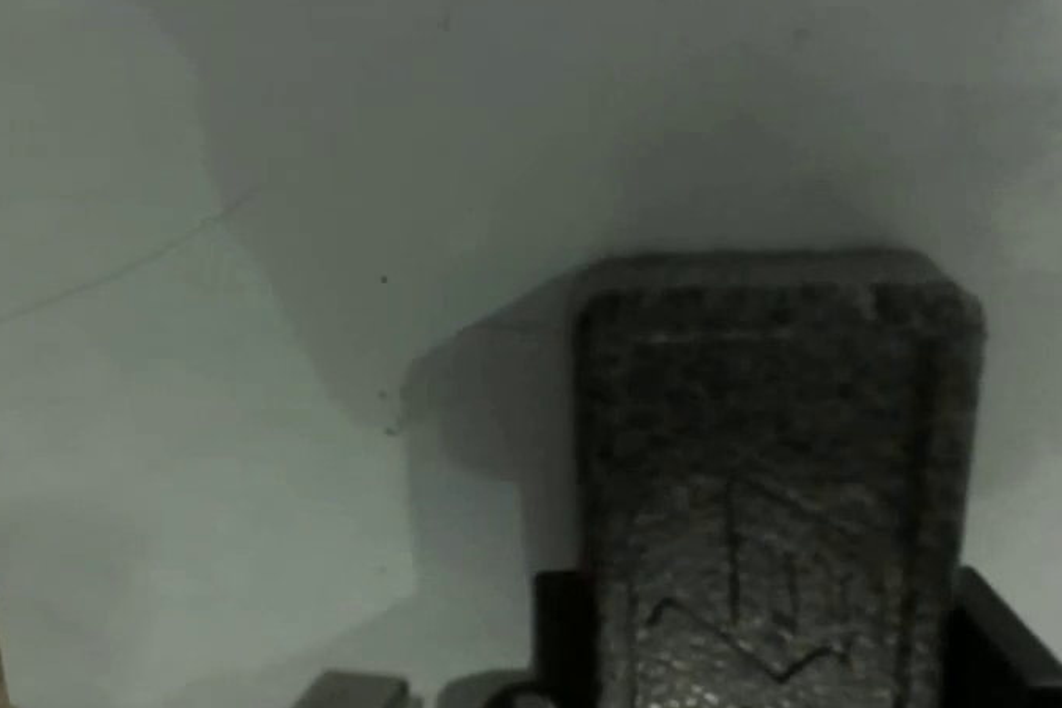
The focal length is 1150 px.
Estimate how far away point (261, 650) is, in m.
0.187
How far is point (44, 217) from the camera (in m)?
0.170
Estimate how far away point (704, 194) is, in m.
0.162
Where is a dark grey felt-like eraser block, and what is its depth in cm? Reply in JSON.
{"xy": [776, 367], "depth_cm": 14.0}
